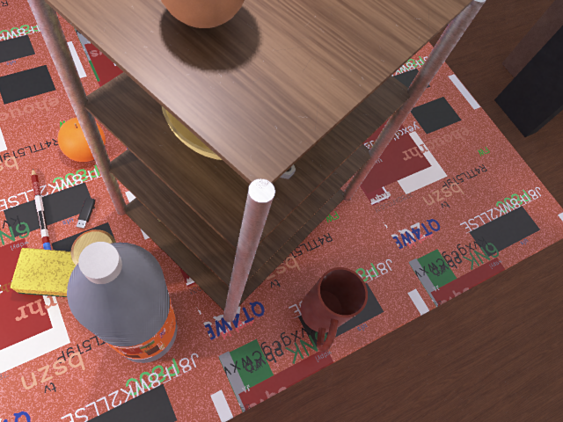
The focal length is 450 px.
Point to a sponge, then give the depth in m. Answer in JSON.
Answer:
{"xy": [42, 272], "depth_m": 0.597}

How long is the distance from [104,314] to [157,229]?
311 mm

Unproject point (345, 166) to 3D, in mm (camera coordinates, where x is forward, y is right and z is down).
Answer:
(621, 88, -61)

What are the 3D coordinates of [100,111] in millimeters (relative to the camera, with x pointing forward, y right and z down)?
(445, -184, -101)

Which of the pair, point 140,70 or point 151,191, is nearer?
point 140,70

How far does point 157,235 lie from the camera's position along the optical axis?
2.208ft

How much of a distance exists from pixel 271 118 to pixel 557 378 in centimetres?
164.5

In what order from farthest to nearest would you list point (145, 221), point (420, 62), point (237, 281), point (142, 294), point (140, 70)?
point (420, 62) → point (145, 221) → point (237, 281) → point (142, 294) → point (140, 70)

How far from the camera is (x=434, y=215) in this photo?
772 millimetres

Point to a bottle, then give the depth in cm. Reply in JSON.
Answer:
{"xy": [123, 300], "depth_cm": 37.2}

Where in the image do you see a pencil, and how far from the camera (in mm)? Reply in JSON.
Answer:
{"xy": [40, 211], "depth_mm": 655}

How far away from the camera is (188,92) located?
0.311 meters

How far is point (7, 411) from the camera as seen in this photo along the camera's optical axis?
550 millimetres

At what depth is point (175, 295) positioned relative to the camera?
64.5 centimetres

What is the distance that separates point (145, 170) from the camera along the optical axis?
0.571 metres

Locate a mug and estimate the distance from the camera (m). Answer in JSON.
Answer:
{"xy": [338, 298], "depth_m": 0.676}

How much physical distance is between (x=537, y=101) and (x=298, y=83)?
6.056 ft

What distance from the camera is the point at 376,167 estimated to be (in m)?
0.795

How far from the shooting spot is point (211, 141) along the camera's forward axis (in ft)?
0.974

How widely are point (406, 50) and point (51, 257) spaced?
0.525m

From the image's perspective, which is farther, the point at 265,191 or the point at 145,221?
the point at 145,221
